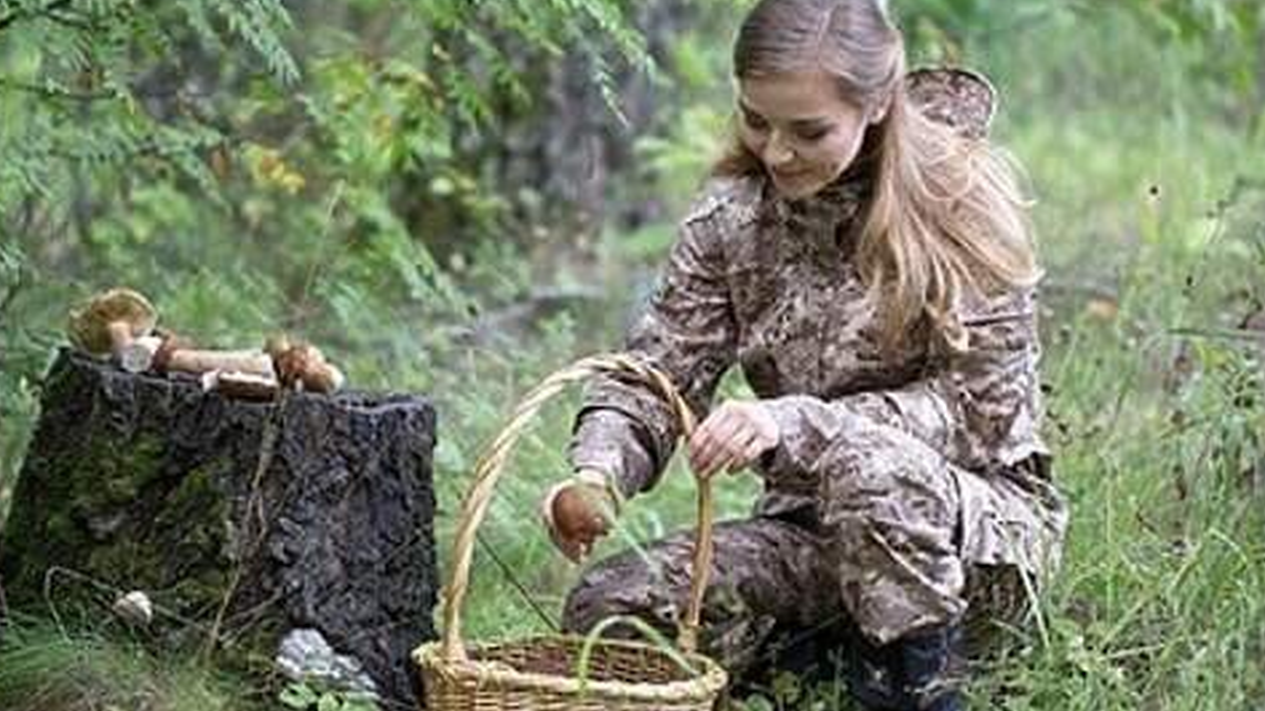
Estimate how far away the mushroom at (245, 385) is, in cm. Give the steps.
Edges: (201, 381), (279, 389)
Actual size ≈ 11.8 cm
Size in the image = √((279 - 201)² + (389 - 381)²) = 78 px
Focal length ≈ 2640 px
Depth = focal length × actual size / size in the image = 2640 × 11.8 / 78 = 399.4 cm
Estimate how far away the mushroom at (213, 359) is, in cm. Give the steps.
Edges: (154, 354), (273, 367)
Actual size ≈ 18.2 cm
Size in the image = √((273 - 154)² + (367 - 354)²) = 120 px
Depth = focal length × actual size / size in the image = 2640 × 18.2 / 120 = 400.4 cm
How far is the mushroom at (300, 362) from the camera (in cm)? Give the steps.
Edges: (270, 362), (342, 374)
Actual size ≈ 11.0 cm
Size in the image = √((342 - 270)² + (374 - 362)²) = 73 px
Depth = focal length × actual size / size in the image = 2640 × 11.0 / 73 = 397.8 cm
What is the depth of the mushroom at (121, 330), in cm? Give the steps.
Edges: (68, 337), (162, 337)
Actual size ≈ 14.3 cm
Size in the image = 162 - 68 = 94 px
Depth = focal length × actual size / size in the image = 2640 × 14.3 / 94 = 401.6 cm
